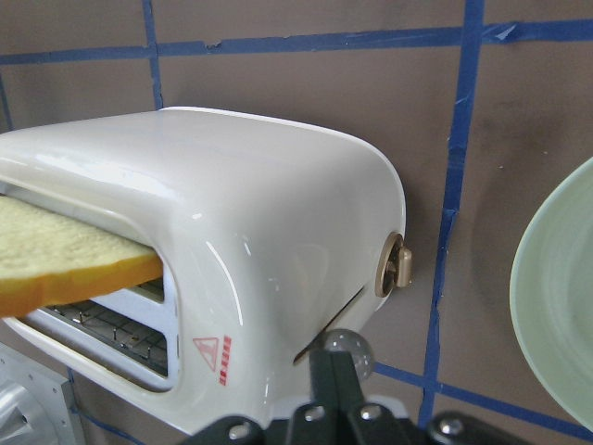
**Question:** Okay, and how long is the round dial? Answer in a sentence.
**Answer:** I make the round dial about 1.4 inches.

